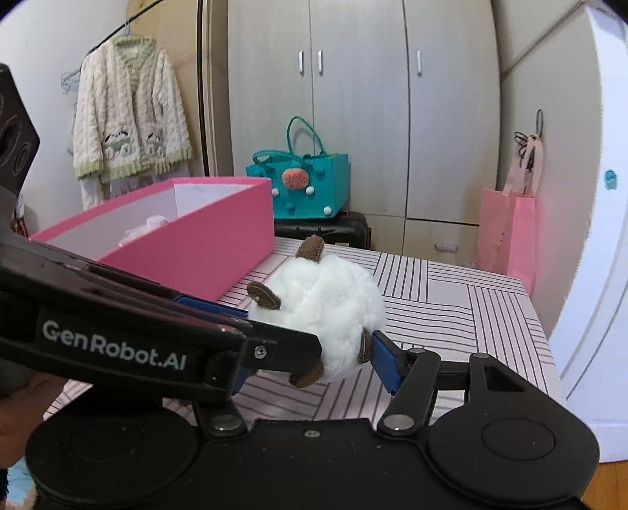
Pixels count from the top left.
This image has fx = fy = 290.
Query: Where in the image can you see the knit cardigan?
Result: column 130, row 122
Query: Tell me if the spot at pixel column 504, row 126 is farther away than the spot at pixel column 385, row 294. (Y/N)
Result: Y
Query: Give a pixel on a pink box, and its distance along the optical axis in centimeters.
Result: column 204, row 247, 28.8 centimetres
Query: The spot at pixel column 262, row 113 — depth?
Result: 101.2 centimetres
